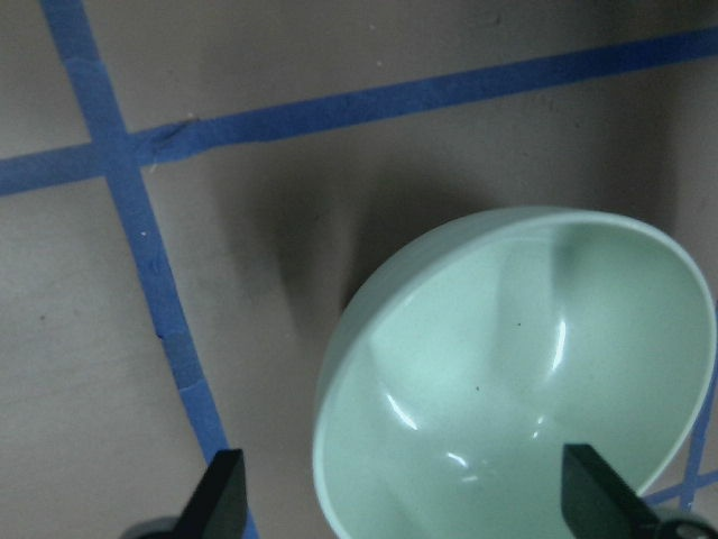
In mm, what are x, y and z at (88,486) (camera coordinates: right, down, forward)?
(-101, 81, 193)

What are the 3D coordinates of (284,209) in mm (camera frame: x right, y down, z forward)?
(-25, -20, 171)

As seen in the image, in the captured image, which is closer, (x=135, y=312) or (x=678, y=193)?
(x=135, y=312)

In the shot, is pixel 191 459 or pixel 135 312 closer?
pixel 135 312

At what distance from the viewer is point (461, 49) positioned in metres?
0.166

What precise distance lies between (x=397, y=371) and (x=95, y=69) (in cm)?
14.2

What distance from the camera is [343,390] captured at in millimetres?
179

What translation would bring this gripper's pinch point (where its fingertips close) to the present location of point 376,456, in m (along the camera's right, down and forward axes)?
(-0.006, 0.010, 0.030)

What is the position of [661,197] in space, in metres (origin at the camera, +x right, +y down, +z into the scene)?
(0.120, -0.029, 0.209)

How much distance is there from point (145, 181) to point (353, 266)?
73 millimetres

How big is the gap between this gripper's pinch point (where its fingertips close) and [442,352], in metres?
0.056

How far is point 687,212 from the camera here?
216 mm

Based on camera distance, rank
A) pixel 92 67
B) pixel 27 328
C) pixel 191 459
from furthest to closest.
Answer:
pixel 191 459 > pixel 27 328 > pixel 92 67

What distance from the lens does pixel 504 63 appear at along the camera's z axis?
0.171 metres

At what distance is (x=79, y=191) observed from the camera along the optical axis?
0.502ft

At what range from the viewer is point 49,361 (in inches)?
6.70

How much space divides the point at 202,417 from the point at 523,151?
152mm

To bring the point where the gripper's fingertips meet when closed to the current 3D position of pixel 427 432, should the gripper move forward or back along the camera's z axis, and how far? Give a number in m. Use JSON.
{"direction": "forward", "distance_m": 0.051}

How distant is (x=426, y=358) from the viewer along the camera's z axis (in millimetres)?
205

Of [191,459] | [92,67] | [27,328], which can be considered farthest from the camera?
[191,459]

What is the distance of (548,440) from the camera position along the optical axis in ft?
0.692

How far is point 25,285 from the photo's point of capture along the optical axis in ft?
0.522

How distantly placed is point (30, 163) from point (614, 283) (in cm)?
18.6

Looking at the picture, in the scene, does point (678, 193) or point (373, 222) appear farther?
point (678, 193)

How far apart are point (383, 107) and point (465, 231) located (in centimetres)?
4.7

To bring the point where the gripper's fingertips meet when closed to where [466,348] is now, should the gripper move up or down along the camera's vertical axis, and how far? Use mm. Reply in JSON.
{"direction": "up", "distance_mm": 26}
